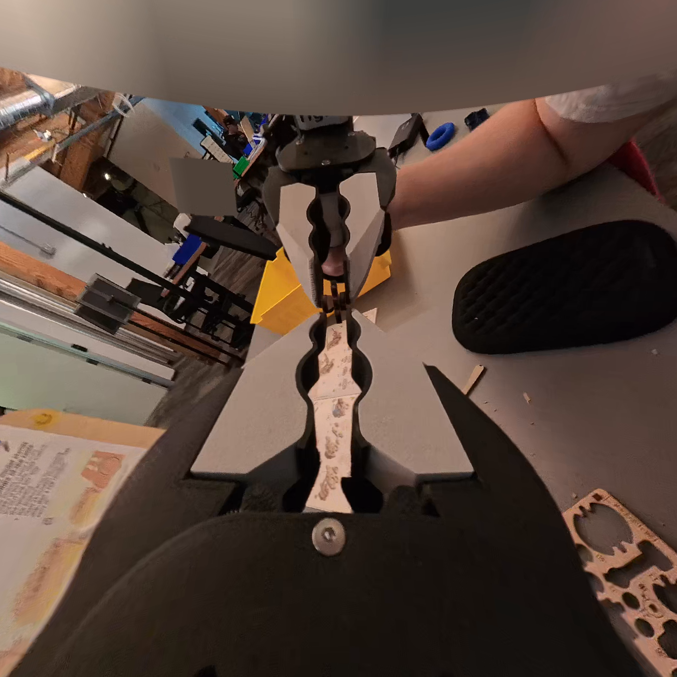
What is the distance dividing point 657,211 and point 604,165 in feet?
0.320

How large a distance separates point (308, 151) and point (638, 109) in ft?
0.916

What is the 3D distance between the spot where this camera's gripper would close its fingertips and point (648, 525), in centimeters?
24.3

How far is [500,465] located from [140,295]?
147.62 inches

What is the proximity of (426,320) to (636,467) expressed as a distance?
0.244 m

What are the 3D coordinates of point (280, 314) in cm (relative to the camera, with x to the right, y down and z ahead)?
(-11.5, -4.8, 56.0)

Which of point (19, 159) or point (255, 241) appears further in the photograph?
point (19, 159)

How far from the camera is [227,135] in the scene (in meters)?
4.233

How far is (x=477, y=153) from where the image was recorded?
0.305 meters

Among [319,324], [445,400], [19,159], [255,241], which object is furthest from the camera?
[19,159]

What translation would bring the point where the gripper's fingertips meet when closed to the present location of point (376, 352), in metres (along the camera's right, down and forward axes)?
(0.014, 0.019, -0.050)

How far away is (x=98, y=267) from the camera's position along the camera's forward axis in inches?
170.38

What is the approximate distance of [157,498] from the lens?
0.060m

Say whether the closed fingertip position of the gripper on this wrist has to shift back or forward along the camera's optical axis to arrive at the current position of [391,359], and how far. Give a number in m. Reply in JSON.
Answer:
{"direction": "back", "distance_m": 0.054}

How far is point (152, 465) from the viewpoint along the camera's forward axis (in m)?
0.066

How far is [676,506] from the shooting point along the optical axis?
0.588 feet

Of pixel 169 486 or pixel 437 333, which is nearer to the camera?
pixel 169 486

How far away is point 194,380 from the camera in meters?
3.360

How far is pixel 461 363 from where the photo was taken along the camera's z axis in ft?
1.076

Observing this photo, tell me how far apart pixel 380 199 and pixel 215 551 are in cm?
18.2

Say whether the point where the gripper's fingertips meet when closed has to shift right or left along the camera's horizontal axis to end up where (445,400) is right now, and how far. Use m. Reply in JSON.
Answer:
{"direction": "right", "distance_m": 0.032}

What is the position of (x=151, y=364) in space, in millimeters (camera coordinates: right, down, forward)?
(-2521, 354, 3828)

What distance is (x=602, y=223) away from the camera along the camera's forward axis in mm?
274

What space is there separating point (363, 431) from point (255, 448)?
1.07 inches

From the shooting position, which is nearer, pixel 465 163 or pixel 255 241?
pixel 465 163

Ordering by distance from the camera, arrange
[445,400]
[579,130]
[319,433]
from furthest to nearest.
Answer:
[319,433]
[579,130]
[445,400]

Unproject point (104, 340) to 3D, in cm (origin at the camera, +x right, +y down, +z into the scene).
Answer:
(-317.9, 2.6, 386.0)
